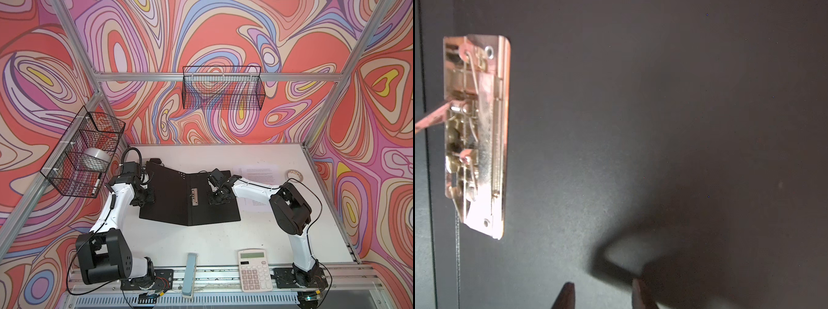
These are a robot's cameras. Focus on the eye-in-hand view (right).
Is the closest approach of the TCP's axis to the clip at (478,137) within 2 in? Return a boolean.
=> False
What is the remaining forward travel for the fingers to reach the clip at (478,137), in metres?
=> Estimated 0.047 m.
